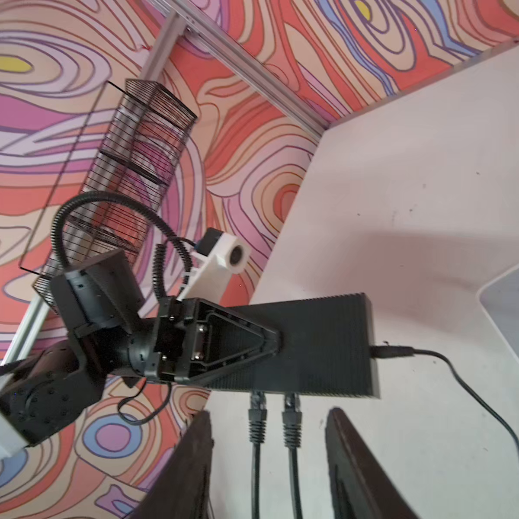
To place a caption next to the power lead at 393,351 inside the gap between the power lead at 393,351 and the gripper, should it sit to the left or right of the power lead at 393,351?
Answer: left
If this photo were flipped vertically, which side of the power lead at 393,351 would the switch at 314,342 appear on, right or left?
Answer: left
